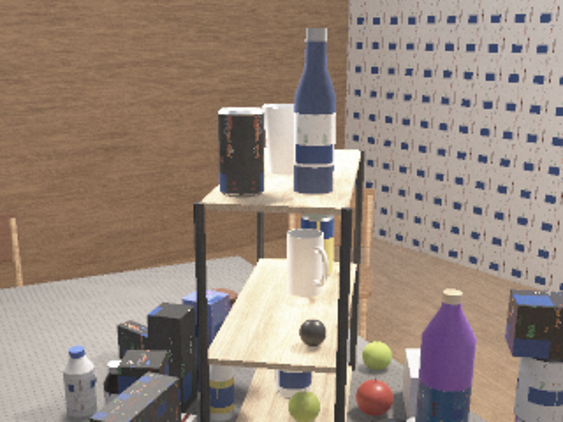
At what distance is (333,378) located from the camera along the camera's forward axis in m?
1.505

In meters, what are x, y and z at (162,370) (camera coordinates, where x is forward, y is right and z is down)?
(1.130, -0.191, 0.256)

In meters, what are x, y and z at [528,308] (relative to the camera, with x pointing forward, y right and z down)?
(0.980, 0.337, 0.134)

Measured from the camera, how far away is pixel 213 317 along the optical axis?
1412 millimetres

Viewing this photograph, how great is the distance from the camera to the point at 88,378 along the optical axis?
135.0cm

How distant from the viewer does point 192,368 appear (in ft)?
4.603

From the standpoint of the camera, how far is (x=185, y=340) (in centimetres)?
135.9

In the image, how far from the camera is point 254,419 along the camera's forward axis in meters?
1.338

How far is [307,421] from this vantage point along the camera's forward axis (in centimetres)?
131.2

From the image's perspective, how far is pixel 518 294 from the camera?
102.2 centimetres

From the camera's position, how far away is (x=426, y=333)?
3.841 feet
